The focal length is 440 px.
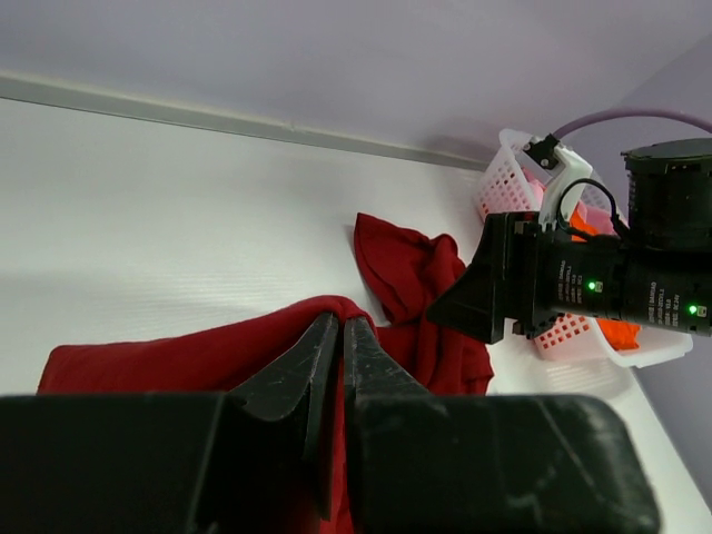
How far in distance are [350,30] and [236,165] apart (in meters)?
0.184

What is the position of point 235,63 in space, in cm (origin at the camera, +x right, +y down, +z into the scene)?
(-12.6, -21.3, 43.9)

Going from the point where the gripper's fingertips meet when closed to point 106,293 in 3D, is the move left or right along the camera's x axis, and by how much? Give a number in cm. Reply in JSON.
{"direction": "left", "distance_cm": 17.9}

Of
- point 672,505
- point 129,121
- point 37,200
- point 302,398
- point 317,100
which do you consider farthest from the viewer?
point 672,505

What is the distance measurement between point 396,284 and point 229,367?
12.81 inches

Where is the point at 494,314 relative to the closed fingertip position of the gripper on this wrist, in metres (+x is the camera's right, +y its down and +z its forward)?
(0.110, 0.015, 0.184)

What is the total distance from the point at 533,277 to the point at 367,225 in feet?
0.716

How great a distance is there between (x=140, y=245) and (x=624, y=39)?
0.678 meters

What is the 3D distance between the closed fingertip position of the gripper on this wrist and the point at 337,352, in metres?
0.021

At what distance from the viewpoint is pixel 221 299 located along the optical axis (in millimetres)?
364

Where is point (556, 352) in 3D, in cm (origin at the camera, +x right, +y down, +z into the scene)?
(24.9, 9.9, 54.6)

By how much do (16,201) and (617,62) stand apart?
0.770m

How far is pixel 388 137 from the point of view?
63.6cm

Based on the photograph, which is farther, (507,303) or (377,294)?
(377,294)

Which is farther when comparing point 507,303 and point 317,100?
point 317,100

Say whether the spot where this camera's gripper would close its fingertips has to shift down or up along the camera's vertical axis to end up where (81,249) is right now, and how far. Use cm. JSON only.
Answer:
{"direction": "up", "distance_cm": 3.4}

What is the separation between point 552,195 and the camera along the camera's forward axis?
0.323m

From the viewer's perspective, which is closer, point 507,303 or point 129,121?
point 507,303

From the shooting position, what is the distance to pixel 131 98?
427 millimetres

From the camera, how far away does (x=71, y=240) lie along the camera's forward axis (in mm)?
319

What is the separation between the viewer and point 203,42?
407 mm

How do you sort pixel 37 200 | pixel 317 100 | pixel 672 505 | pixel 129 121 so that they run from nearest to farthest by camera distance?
1. pixel 37 200
2. pixel 129 121
3. pixel 317 100
4. pixel 672 505

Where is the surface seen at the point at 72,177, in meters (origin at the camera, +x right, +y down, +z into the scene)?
(-0.227, -0.076, 0.342)

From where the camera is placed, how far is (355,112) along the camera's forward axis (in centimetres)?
56.6

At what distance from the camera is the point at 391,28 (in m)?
0.462

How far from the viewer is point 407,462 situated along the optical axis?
30 millimetres

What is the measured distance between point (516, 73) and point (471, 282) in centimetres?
39.5
